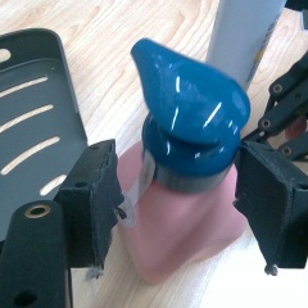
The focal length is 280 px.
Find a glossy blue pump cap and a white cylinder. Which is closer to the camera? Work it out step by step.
Glossy blue pump cap: at (189, 128), depth ≈ 10.4 cm
White cylinder: at (244, 32), depth ≈ 16.0 cm
Compare the depths: 10.4 < 16.0
Answer: glossy blue pump cap
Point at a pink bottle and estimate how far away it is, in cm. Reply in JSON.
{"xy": [182, 225], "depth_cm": 13.9}
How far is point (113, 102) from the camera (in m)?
0.28
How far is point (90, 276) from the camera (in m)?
0.18
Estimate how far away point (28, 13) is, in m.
0.36
